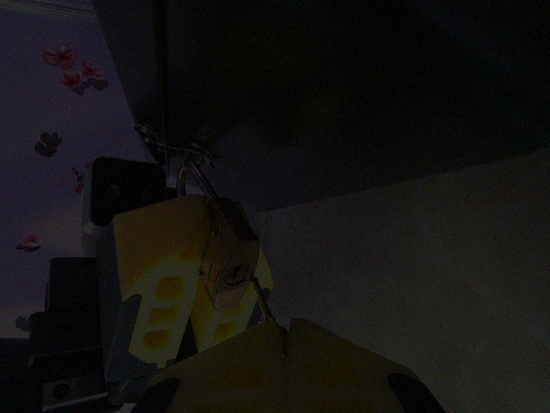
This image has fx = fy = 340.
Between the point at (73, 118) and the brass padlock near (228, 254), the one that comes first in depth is the brass padlock near (228, 254).
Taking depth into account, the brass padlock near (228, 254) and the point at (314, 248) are 22 cm apart.
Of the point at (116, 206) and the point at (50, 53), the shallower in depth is the point at (116, 206).
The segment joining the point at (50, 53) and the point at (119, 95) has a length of 16 cm.
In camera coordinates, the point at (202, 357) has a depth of 7 cm.
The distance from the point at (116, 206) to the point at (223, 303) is 10 cm.
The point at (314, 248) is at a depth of 32 cm.
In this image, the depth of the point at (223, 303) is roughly 11 cm.
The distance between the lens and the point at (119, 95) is 76 cm.
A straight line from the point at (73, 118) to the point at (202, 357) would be 82 cm long.
